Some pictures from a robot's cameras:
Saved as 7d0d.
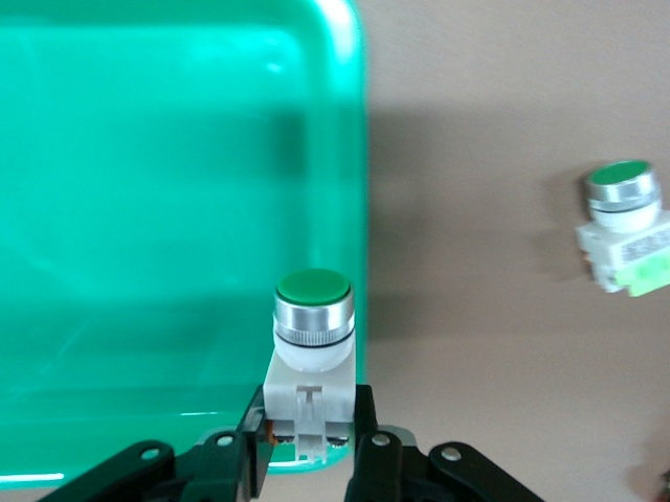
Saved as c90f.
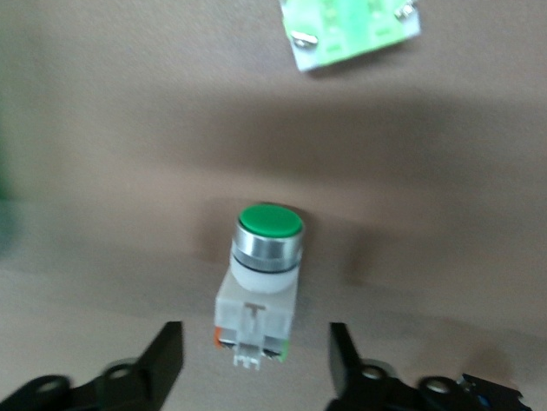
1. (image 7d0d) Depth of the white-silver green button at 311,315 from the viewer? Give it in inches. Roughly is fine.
approximately 5 inches
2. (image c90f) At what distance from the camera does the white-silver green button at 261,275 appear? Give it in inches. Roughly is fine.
approximately 5 inches
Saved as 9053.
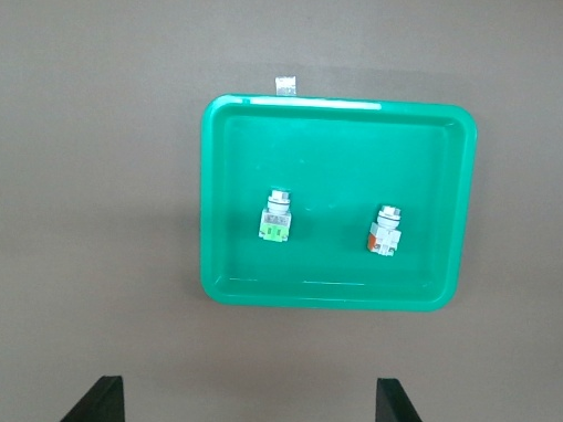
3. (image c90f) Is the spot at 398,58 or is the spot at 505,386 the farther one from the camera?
the spot at 505,386
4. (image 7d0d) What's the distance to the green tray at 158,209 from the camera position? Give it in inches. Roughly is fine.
approximately 8 inches
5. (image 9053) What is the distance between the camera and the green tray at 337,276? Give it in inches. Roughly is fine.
approximately 23 inches
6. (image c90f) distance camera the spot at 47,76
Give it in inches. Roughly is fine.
approximately 5 inches
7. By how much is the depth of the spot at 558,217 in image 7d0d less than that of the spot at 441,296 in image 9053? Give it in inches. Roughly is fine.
13 inches
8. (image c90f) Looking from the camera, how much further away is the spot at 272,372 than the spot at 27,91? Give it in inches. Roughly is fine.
approximately 2 inches
